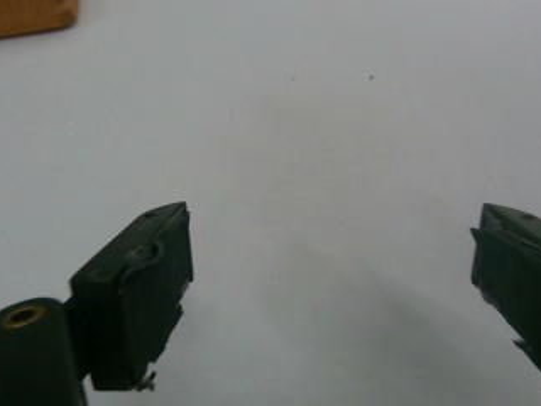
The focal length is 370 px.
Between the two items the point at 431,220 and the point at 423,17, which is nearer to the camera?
the point at 431,220

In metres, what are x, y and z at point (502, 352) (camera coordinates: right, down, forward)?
(0.077, 0.050, 0.115)

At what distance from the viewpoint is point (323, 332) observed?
12.2cm

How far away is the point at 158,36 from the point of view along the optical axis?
0.673 ft

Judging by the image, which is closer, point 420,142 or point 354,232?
point 354,232

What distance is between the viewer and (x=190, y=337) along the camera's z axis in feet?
0.410

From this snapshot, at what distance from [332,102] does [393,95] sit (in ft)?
0.100

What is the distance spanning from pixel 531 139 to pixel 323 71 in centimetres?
10.3

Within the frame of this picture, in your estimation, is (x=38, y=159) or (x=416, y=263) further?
(x=38, y=159)

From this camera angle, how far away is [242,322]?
0.126 meters

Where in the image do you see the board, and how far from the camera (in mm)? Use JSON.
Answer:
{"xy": [0, 19], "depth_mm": 197}

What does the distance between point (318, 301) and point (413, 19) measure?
0.172 meters

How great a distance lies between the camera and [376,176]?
152 mm

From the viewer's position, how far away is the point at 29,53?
0.670 ft

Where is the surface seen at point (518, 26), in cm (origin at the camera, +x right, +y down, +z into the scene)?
(14.2, -10.2, 19.8)

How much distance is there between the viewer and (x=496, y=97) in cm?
17.2

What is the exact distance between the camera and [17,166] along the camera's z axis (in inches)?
6.54

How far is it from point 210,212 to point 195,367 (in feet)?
0.187
